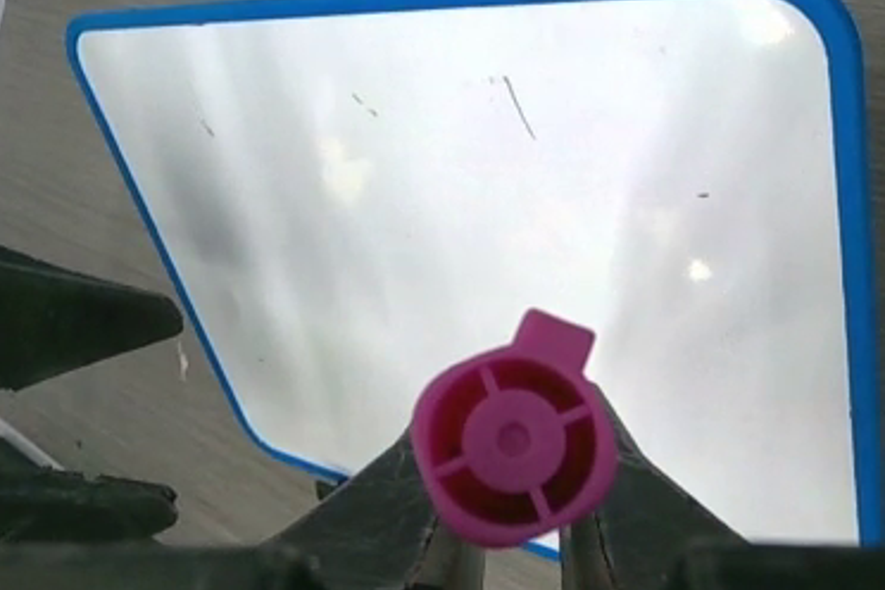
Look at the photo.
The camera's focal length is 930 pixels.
How wide is the magenta cap located at 515,441 where the fingers would close on it in cm? Answer in JSON.
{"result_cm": 1.7}

What's the range from the camera to the magenta cap located at 515,441 in cm? Answer in JSON.
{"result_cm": 8.4}

